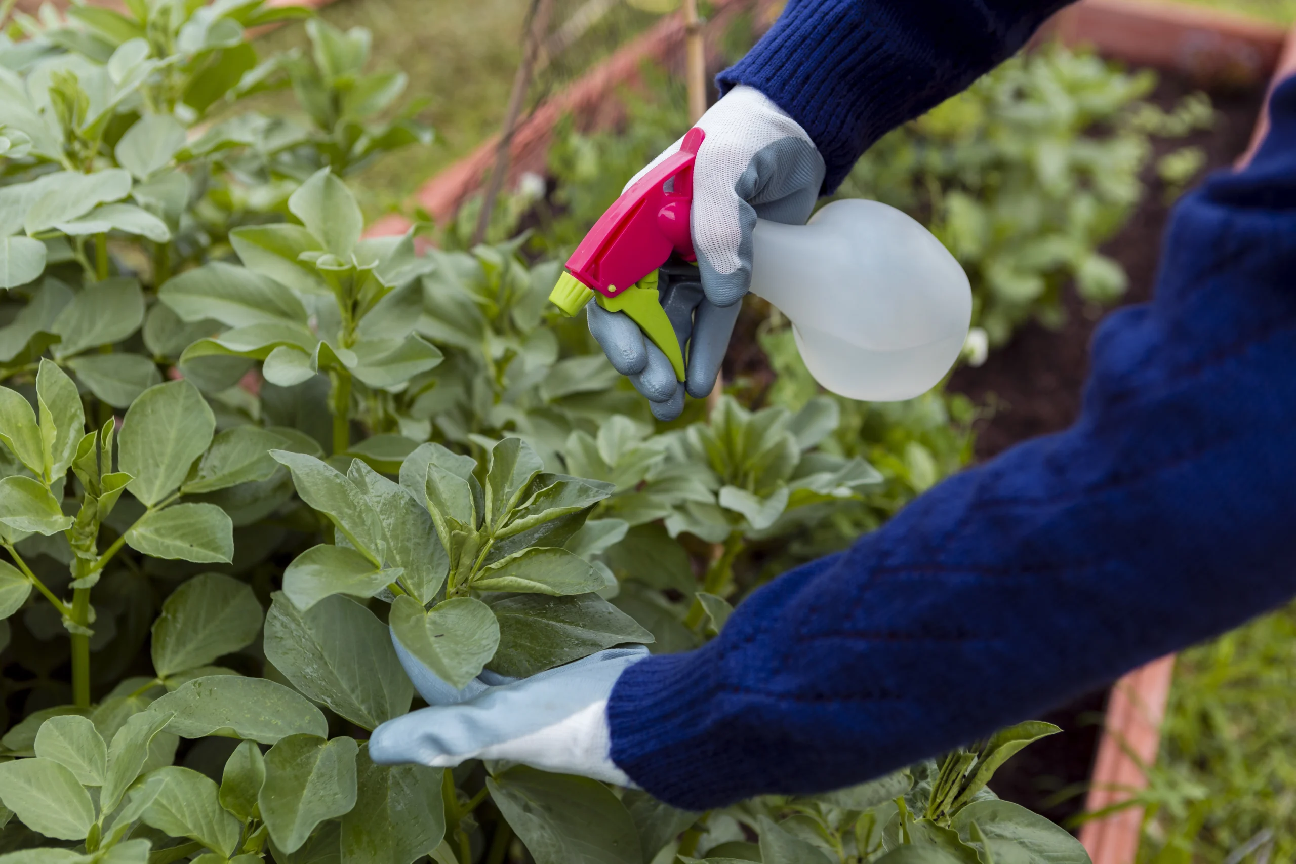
Input: What depth does the camera see the gardening glove located at (721, 231) at? (Unit: mm) Number only.
Output: 654
Input: I'd like to know the distance between the pink trigger sprayer located at (802, 272) and the gardening glove located at (721, 231). (Unit: mm) Number only.
Output: 61
Input: Checking: how far is the pink trigger sprayer located at (802, 272) from my camera right now? (Unit: mm) Number only.
Output: 696
Input: Range to the green leaf located at (239, 710)? (Unit: mm) Number only.
Output: 602
Input: i need the depth for the spot at pixel (1077, 463)
(Unit: mm) Number only.
Output: 507
Input: Of the spot at pixel (61, 197) and the spot at pixel (1180, 304), which is a longer way from the camera?
Output: spot at pixel (61, 197)
